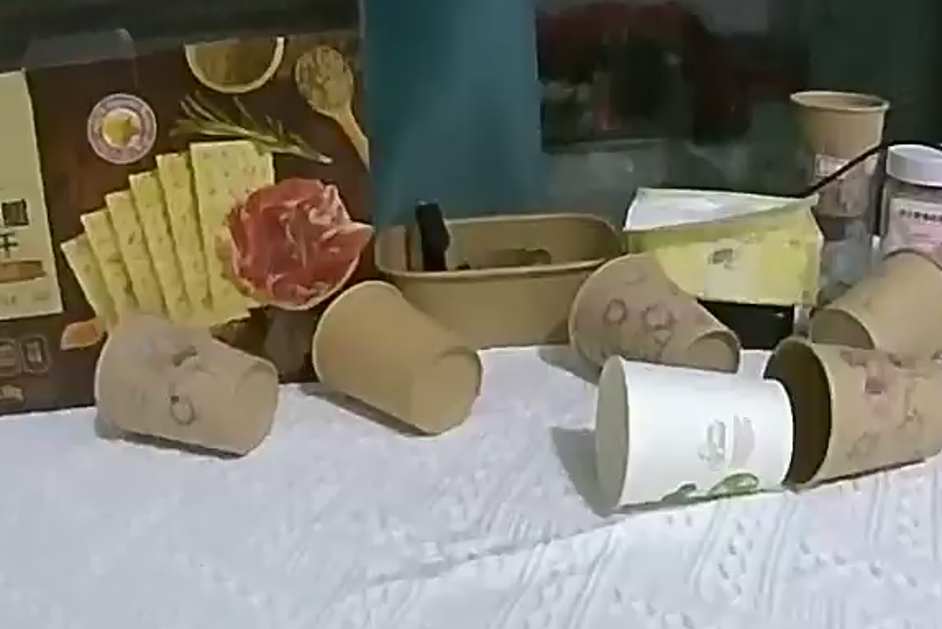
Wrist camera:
To move the white cup at 673,431 to the centre of the picture, should it be slid left or right?
[a] left
[b] right
Answer:
a
If the robot clears objects from left to right in the image, which does it pick first, the plain brown paper cup at 381,350 or the white cup at 673,431?
[a] the white cup
[b] the plain brown paper cup
Answer:
b
Suppose the planner mirrors the frame horizontally. Which side, left or right, holds the cracker box at 53,165?
[a] right
[b] left
Answer:
a
